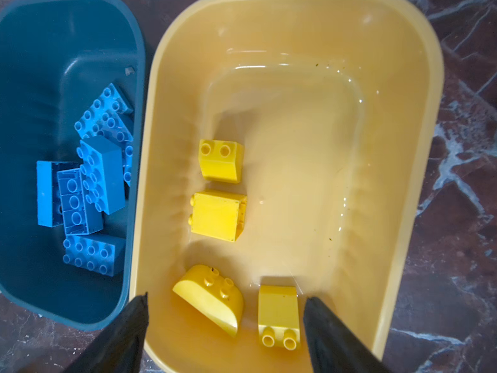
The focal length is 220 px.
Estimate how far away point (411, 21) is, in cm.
10.7
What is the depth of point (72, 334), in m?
0.270
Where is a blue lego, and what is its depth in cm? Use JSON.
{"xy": [47, 168], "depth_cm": 21.6}
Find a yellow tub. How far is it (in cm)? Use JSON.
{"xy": [308, 76], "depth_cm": 17.5}
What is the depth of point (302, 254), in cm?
18.7
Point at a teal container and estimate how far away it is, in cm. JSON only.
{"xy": [64, 44], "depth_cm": 21.1}
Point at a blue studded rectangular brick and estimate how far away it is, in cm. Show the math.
Location: (83, 221)
Endpoints: (74, 168), (85, 234)
Apparent span = √((85 - 74)² + (234 - 168)²) = 67 px
Real span ≈ 6.5 cm
Depth = focal length · real span / apparent span = 220 · 6.5 / 67 = 21.3 cm
